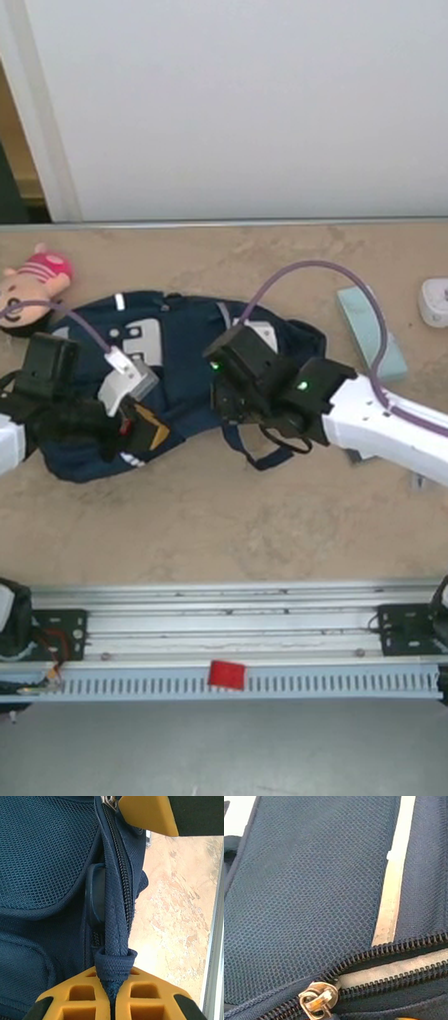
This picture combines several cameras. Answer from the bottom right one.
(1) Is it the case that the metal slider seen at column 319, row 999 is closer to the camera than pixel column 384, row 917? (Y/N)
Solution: Y
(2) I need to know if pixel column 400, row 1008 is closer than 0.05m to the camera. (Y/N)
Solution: N
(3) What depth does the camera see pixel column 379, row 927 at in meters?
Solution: roughly 0.113m
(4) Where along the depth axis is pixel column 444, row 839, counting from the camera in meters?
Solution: roughly 0.128m
